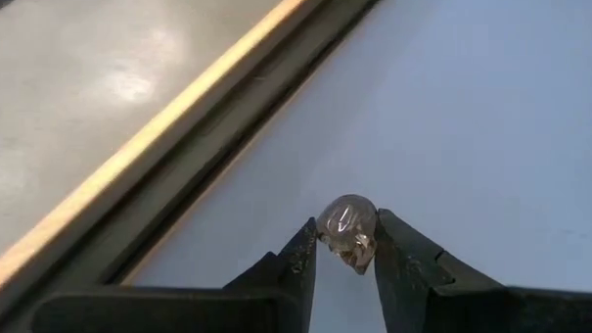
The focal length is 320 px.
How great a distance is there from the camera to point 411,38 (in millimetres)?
156

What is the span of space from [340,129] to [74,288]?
4.26 inches

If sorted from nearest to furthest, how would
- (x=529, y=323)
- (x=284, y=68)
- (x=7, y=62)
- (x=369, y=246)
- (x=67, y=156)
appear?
1. (x=529, y=323)
2. (x=369, y=246)
3. (x=284, y=68)
4. (x=67, y=156)
5. (x=7, y=62)

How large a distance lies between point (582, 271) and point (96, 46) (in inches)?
49.41

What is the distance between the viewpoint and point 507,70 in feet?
0.51

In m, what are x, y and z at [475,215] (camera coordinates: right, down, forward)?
(0.074, 0.021, 0.129)

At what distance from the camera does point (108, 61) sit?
3.345ft

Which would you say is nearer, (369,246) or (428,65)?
(369,246)

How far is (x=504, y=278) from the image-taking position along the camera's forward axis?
121 millimetres

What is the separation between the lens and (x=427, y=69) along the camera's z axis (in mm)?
151

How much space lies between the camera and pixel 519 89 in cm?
15.3

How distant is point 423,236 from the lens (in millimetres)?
83

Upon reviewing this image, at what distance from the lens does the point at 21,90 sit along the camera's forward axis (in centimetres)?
95.6

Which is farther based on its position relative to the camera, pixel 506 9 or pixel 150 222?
pixel 506 9

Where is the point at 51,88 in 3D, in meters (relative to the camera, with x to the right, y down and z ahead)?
(-0.738, -0.234, 0.967)

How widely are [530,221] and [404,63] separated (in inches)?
3.52

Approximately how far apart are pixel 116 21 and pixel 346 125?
3.980ft

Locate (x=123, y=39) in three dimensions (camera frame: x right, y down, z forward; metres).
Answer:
(-0.562, -0.414, 1.047)

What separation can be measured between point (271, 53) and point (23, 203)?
1.03 meters

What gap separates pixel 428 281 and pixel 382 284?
2.9 centimetres

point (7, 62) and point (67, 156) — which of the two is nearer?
point (67, 156)

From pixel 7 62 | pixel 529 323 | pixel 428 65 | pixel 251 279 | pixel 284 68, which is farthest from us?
pixel 7 62

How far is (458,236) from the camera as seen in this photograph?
0.12 metres
